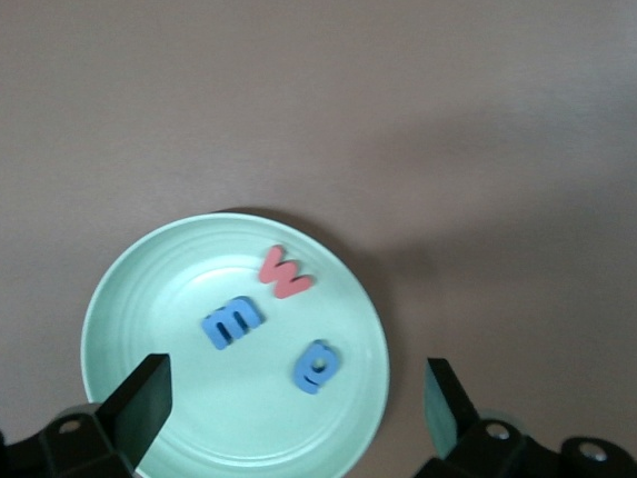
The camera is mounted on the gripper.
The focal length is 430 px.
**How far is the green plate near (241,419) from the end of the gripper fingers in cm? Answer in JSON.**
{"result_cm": 16.5}

